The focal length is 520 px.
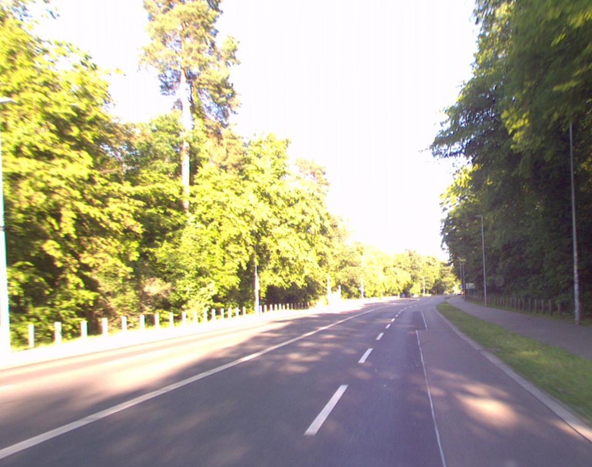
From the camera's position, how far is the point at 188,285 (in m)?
37.8

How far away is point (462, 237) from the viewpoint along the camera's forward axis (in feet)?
223

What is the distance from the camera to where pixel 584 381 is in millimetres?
7395

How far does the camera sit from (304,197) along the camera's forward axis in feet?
169

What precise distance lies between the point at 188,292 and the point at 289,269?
573 inches

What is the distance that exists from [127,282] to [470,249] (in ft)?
153

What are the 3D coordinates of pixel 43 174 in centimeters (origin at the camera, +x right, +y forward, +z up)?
(-977, 2349, 219)

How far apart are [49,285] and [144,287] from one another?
6.11 meters

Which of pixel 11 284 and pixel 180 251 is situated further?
pixel 180 251

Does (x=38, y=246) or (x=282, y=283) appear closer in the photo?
(x=38, y=246)

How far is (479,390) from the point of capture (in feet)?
24.8

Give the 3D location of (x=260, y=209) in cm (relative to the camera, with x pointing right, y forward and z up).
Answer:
(-286, 5051, 207)

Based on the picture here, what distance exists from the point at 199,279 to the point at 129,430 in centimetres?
3249

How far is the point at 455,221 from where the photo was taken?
223 feet

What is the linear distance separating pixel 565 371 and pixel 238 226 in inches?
1304

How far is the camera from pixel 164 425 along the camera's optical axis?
21.0 feet

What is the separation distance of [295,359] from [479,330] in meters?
9.12

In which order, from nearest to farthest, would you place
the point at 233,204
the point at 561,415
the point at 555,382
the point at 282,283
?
the point at 561,415 < the point at 555,382 < the point at 233,204 < the point at 282,283

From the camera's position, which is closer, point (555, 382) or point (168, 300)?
point (555, 382)

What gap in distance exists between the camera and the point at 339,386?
854 cm

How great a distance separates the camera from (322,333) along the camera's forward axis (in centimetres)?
2141

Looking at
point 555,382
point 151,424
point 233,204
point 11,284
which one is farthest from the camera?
point 233,204

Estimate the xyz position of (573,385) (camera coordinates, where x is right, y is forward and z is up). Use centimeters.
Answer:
(438, 732, -236)
